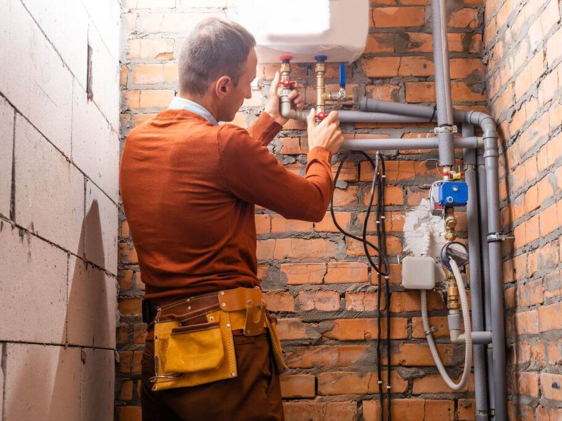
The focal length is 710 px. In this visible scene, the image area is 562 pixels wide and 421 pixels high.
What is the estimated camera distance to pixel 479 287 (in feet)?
7.40

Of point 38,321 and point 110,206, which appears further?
point 110,206

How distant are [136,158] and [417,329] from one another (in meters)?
1.11

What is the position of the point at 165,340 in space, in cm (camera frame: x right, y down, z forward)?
(-26, 30, 161)

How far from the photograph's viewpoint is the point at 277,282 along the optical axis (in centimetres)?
232

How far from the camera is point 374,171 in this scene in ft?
7.82

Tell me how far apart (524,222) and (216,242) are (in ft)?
3.09

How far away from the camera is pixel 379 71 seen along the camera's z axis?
2.42 m

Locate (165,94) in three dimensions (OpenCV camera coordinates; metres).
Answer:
(-0.39, -0.39, 2.39)

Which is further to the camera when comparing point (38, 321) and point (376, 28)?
point (376, 28)

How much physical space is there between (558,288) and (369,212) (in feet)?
2.39

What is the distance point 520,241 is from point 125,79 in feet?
4.52

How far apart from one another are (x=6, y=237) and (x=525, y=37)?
1509mm

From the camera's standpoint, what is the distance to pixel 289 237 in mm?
2350

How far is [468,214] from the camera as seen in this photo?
2.30m

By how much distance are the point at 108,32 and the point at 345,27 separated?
0.74 meters

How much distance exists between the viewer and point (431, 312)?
2.30 m

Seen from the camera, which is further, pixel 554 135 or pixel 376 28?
pixel 376 28

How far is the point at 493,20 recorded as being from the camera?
2322 millimetres

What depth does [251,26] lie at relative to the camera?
2.22 metres

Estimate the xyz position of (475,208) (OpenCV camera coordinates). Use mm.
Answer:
(632, -6, 2297)

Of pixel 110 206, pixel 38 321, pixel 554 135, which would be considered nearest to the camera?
pixel 38 321

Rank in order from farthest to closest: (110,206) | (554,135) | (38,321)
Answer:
(110,206)
(554,135)
(38,321)
